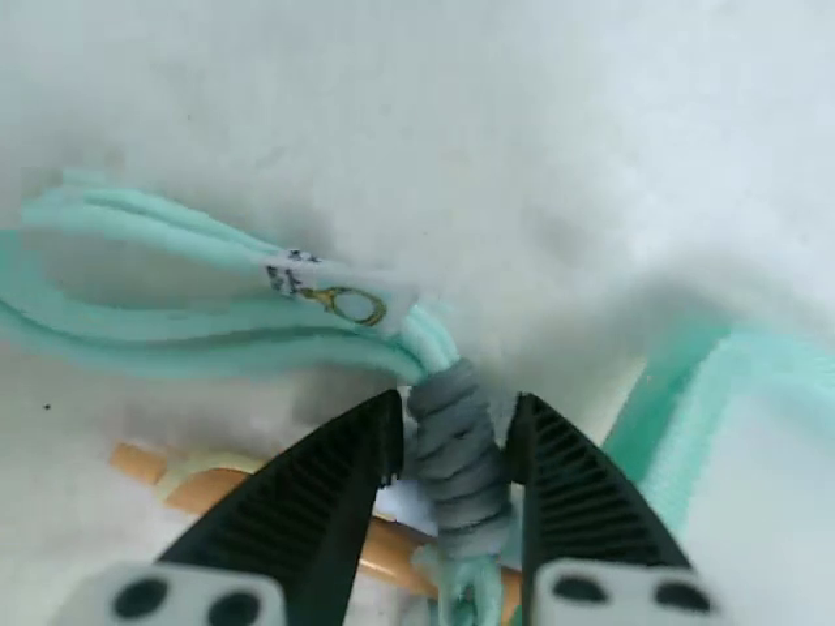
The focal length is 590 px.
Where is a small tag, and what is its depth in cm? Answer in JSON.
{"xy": [367, 299], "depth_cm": 13.2}
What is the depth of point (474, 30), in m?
0.138
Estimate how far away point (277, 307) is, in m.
0.132
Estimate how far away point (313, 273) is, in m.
0.133
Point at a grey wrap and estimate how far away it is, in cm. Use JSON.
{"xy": [457, 455], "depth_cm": 12.6}
